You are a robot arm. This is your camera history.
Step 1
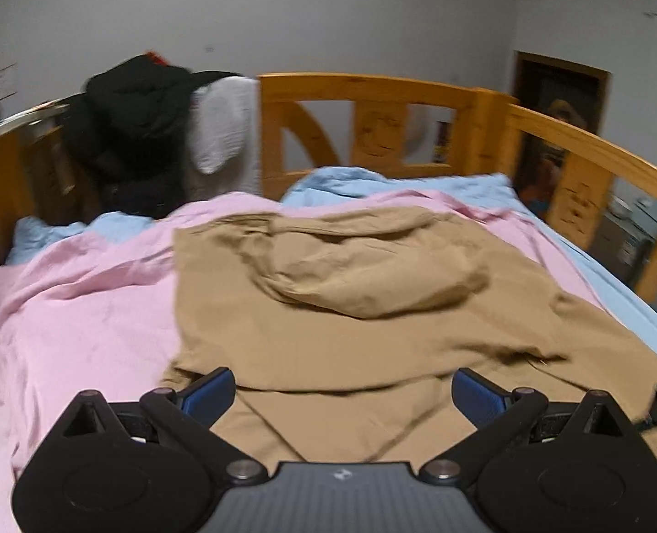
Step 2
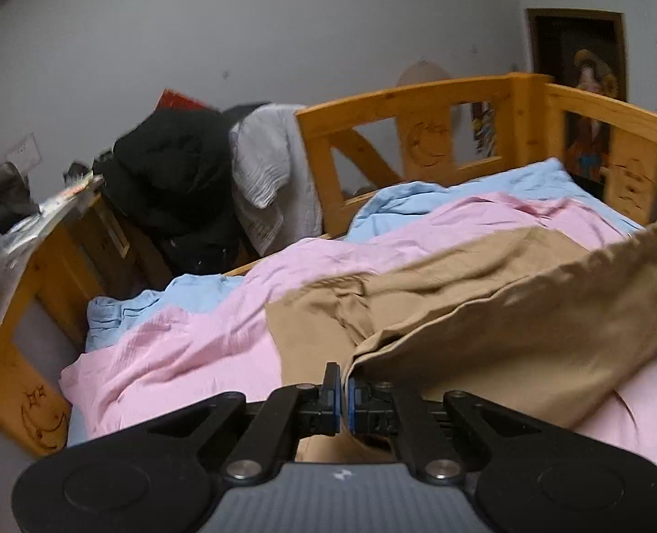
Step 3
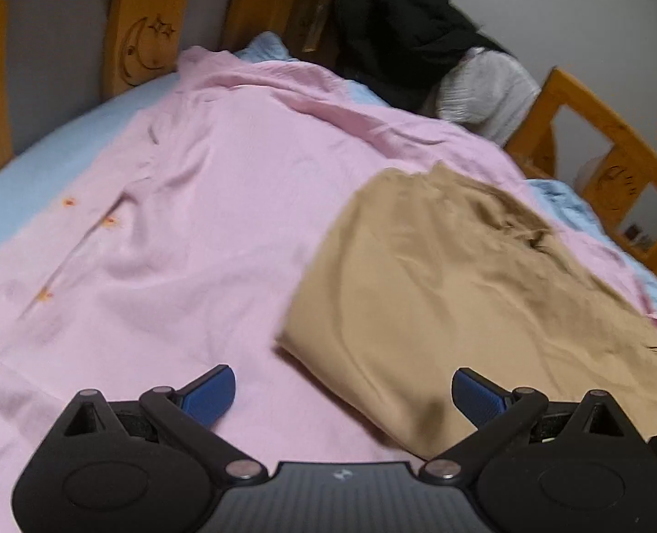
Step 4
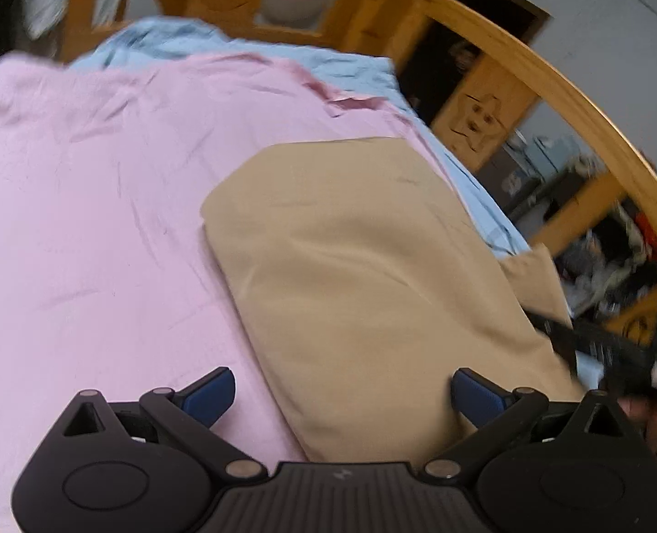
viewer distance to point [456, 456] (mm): 60
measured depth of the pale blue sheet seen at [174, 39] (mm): 377
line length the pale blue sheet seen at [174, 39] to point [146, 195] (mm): 320
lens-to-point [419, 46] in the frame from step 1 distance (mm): 2071
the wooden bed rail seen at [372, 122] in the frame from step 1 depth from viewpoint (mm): 666
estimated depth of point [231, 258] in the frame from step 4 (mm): 189
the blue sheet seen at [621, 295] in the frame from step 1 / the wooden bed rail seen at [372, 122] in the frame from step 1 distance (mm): 594
